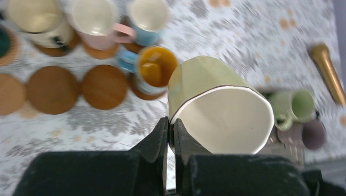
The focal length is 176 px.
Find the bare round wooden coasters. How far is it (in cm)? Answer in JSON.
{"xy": [104, 87], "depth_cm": 41.6}
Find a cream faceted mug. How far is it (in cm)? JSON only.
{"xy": [220, 110], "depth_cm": 18.3}
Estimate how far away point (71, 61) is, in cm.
41.3
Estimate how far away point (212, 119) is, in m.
0.185
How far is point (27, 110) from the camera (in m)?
0.381
